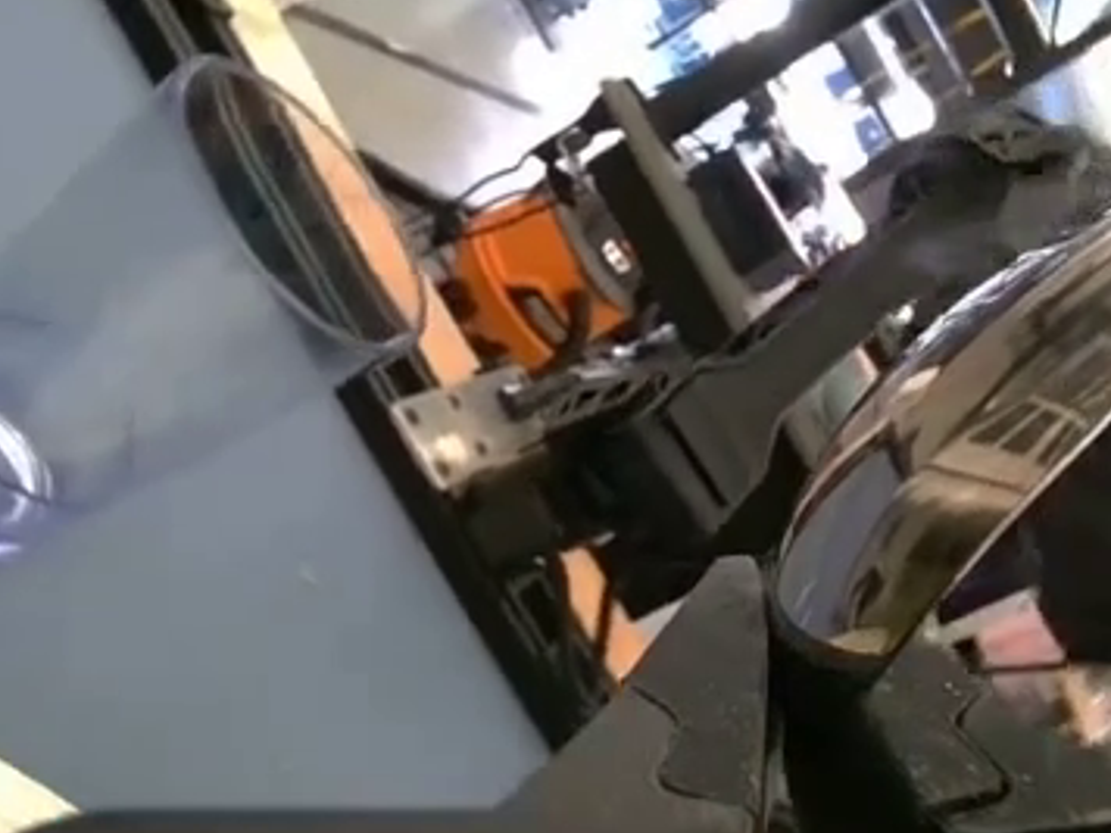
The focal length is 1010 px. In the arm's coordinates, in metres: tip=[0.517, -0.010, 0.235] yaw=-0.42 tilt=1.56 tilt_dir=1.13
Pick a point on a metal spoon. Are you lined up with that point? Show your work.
Metal spoon: pixel (997, 419)
Where the gripper would land if lowered vertically: left of the image
Gap right in the image ≈ -0.018 m (measured parallel to the ground, though from here the point appears right of the landing spot)
Gap up in the image ≈ -0.019 m
Image right, in the arm's axes = (cos(yaw), sin(yaw)) = (cos(-0.42), sin(-0.42)) = (0.913, -0.408)
Image up, in the arm's axes = (-sin(yaw), cos(yaw)) = (0.408, 0.913)
Move = gap right · image right + gap up · image up = -0.018 · (0.913, -0.408) + (-0.019) · (0.408, 0.913) = (-0.024, -0.010) m
Target = tip + move = (0.517, -0.010) + (-0.024, -0.010) = (0.493, -0.020) m
Length of the move = √((-0.024)² + (-0.010)²) = 0.026 m
Lined up (within 0.02 m)? 0.026 ≥ 0.02, so no
